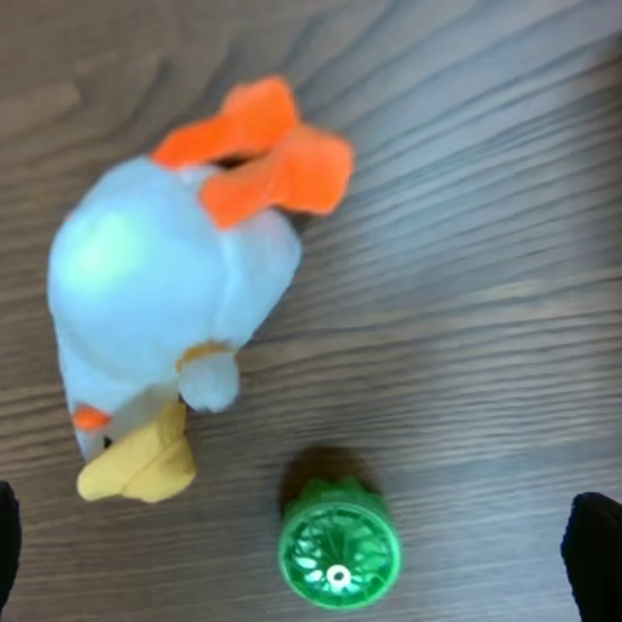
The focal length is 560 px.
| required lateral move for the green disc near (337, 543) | right |
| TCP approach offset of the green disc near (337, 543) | 0.09 metres |
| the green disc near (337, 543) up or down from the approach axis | down |
